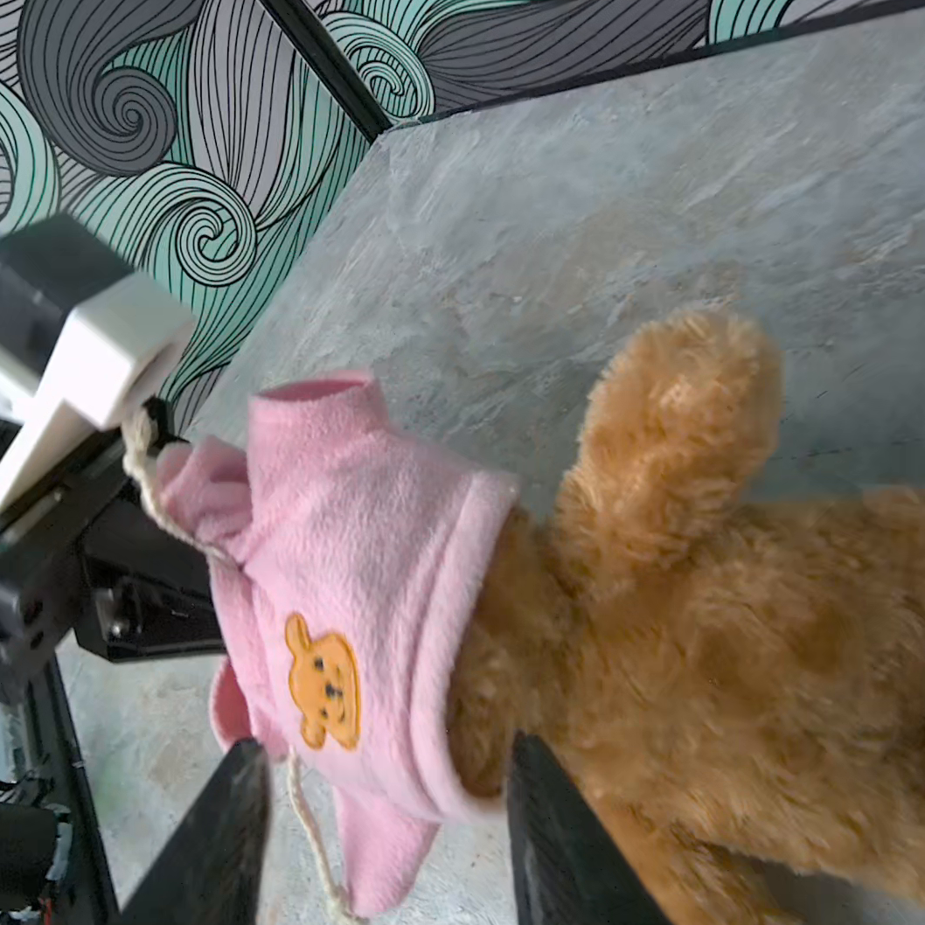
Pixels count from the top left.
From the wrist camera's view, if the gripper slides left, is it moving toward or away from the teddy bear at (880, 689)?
Away from.

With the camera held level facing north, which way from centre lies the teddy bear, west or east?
East.

